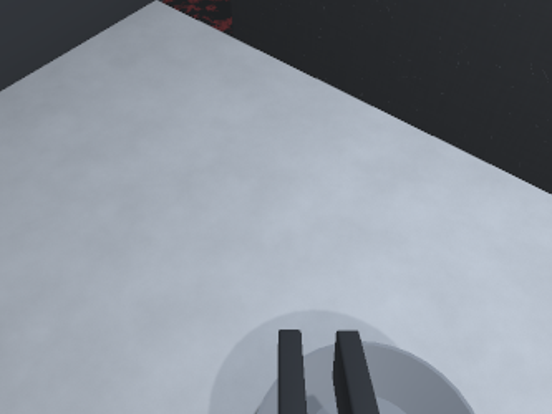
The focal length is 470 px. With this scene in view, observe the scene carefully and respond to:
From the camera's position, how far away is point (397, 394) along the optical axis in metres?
0.349

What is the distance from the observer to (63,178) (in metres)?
0.501

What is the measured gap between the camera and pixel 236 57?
24.90 inches

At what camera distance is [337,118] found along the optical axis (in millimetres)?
560

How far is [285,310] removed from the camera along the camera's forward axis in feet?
1.322

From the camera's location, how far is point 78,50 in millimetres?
641

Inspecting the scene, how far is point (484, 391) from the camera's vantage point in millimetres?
358
